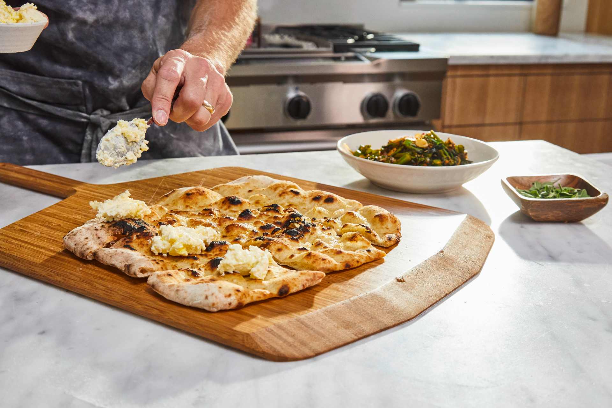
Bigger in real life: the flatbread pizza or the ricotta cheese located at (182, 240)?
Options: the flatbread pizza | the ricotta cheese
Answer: the flatbread pizza
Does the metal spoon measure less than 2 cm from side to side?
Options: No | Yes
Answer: No
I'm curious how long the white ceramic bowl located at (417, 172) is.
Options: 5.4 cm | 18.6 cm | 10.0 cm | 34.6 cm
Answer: 18.6 cm
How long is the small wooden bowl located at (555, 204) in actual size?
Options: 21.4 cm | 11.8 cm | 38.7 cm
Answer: 11.8 cm
